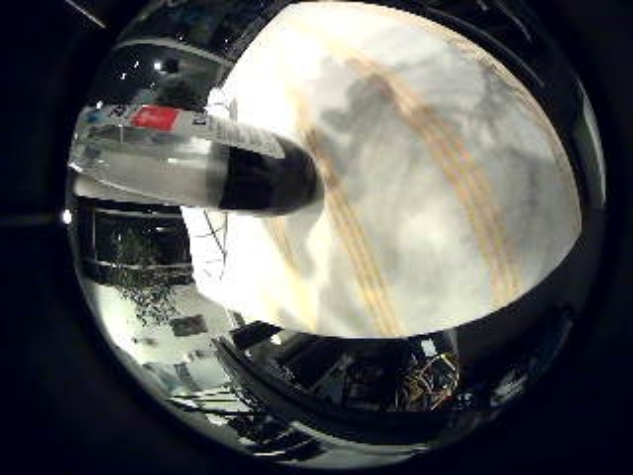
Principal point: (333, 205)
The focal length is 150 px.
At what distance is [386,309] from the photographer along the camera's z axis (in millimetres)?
67

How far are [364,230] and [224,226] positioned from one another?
21.9cm

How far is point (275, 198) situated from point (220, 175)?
33 mm

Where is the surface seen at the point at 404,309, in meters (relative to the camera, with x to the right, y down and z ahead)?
(0.036, 0.061, 0.062)

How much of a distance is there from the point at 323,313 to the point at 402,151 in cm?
11.8

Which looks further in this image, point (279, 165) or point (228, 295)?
point (228, 295)

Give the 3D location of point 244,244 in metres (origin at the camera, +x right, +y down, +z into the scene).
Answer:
(-0.112, 0.059, 0.158)

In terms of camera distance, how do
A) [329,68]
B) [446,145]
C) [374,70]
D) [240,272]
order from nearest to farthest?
[446,145], [374,70], [329,68], [240,272]

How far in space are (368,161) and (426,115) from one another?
4.1cm

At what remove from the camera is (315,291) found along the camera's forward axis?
94mm

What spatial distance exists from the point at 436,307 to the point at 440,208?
5.1 centimetres

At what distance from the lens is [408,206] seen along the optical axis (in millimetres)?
69

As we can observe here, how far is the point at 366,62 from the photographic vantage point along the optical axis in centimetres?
8.8

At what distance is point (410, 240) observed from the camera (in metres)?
0.066

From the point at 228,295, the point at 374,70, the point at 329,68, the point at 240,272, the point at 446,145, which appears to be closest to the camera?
the point at 446,145

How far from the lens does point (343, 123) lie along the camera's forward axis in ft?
0.309

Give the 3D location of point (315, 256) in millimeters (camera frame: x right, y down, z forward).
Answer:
(-14, 41, 96)

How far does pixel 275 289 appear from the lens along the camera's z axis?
120mm

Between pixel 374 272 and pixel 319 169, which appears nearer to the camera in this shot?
pixel 374 272

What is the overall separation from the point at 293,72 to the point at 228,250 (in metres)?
0.263

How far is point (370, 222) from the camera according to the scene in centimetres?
7.8

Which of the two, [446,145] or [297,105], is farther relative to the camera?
[297,105]

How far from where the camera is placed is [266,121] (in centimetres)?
15.4
